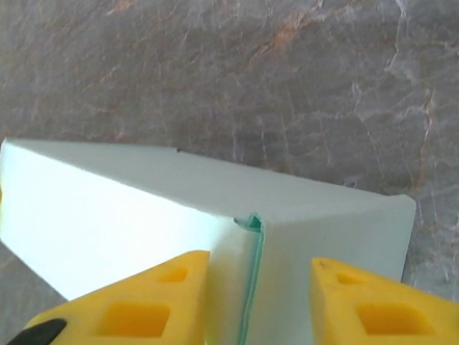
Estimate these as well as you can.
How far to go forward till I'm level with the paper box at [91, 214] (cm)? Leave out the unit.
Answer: 3.4
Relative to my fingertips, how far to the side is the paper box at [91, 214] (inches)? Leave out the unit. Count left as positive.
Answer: 2.2
